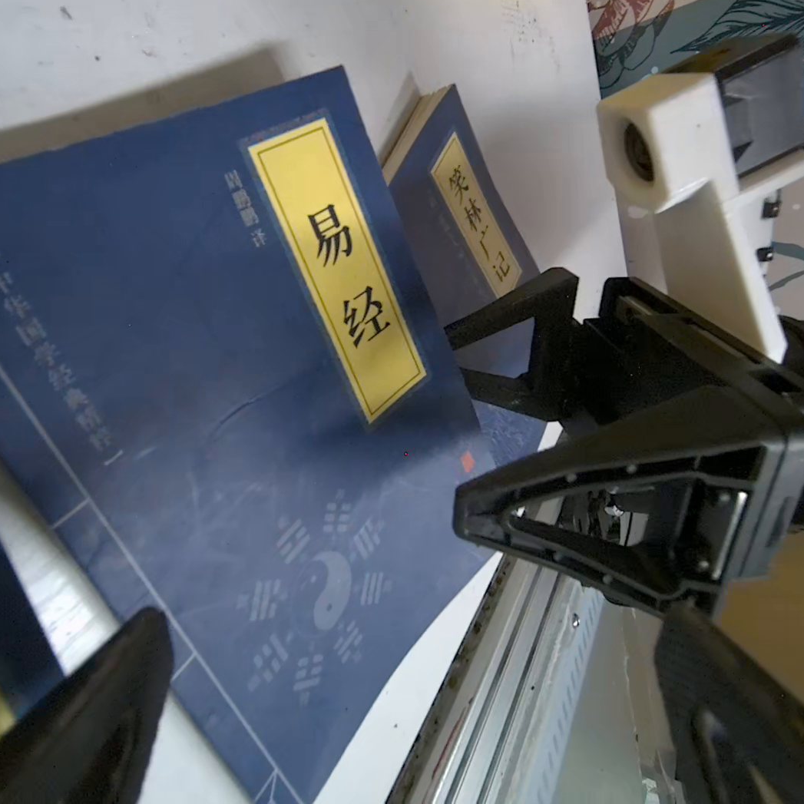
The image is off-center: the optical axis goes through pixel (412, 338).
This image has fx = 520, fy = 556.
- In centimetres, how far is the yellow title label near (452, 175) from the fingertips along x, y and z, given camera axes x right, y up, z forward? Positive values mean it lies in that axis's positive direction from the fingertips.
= (2.0, 12.1, 15.7)
